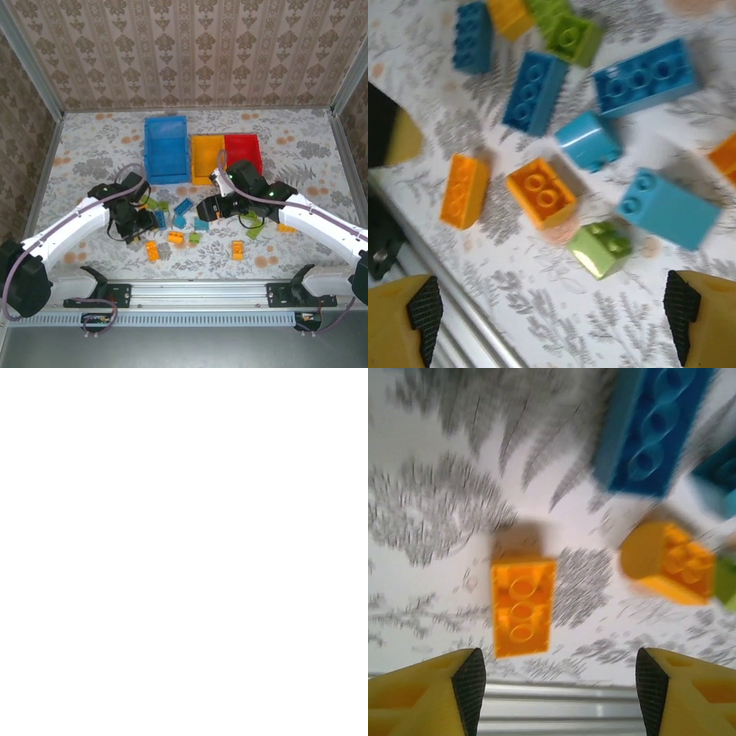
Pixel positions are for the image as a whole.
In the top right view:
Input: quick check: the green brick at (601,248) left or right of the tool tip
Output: Right.
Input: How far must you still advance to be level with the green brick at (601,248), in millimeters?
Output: Around 101 mm.
